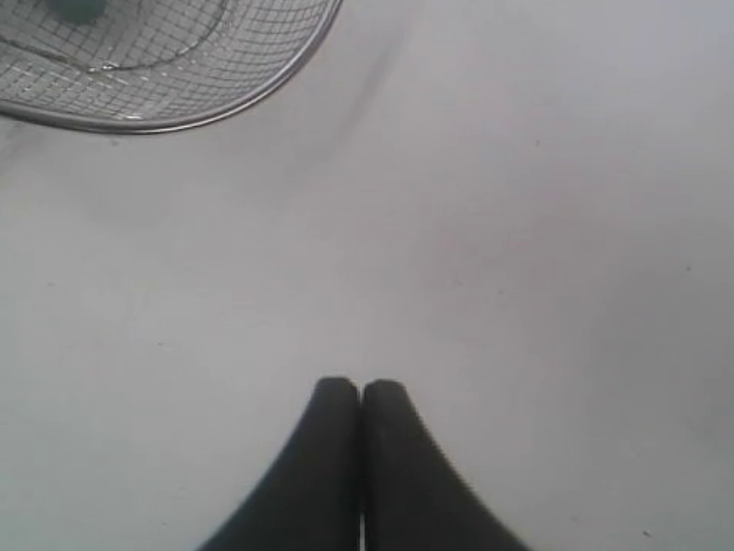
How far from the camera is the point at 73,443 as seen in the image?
1.128 ft

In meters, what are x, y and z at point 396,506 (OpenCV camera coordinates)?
(0.003, 0.024, 0.083)

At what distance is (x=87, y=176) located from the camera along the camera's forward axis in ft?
1.158

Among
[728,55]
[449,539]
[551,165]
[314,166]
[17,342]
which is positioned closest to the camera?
[449,539]

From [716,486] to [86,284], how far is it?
0.352m

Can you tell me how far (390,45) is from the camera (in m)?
0.400

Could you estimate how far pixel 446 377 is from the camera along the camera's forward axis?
1.303ft

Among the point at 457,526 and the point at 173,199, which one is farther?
the point at 173,199

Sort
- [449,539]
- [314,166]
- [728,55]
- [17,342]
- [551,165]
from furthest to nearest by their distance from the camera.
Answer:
[728,55] > [551,165] > [314,166] > [17,342] > [449,539]

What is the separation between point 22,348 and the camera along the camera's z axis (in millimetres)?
340

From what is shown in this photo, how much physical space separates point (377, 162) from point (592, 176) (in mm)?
125

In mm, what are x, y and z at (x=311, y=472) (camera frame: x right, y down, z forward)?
(-6, 23, 89)

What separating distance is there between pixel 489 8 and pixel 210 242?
7.93 inches

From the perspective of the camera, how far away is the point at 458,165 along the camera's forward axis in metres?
0.407

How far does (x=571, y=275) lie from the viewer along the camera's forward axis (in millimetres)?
422

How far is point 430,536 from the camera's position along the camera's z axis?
0.253 feet

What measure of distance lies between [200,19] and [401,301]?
0.566 feet

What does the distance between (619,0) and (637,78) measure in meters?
0.047

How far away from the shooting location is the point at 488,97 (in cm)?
41.4

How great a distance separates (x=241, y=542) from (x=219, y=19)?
1.110 ft

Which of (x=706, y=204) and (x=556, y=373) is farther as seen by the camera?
(x=706, y=204)

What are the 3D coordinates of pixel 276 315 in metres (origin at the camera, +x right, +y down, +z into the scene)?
(-0.044, 0.020, 0.374)
